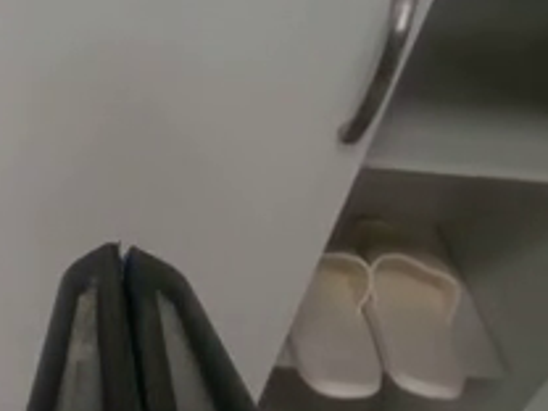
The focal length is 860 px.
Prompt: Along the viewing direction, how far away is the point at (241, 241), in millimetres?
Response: It's about 439 mm away.

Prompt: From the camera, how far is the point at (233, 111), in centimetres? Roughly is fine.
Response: 39 cm, roughly.

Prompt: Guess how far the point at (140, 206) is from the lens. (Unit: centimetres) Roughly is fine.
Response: 41 cm, roughly.

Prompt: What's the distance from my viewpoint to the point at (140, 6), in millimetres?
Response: Close to 345 mm.

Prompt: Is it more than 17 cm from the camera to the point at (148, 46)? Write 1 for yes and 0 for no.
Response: 1

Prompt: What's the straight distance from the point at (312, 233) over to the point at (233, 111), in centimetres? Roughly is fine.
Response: That's roughly 9 cm.

